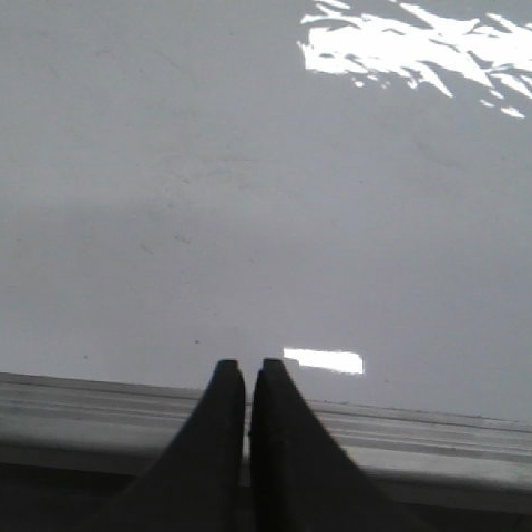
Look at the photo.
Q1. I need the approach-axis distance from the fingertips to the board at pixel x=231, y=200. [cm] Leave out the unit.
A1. 9.3

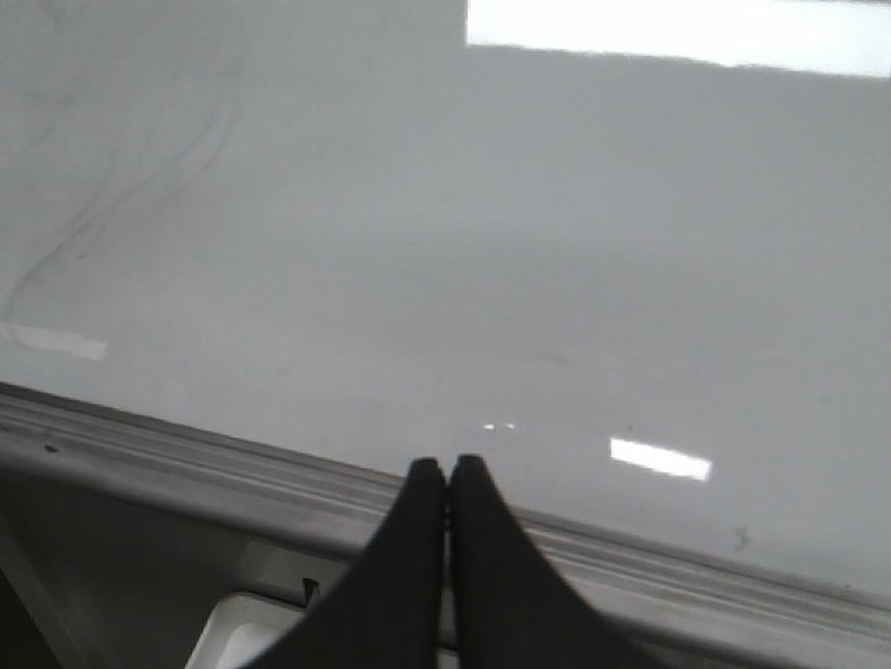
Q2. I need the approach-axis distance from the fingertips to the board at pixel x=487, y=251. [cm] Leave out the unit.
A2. 6.7

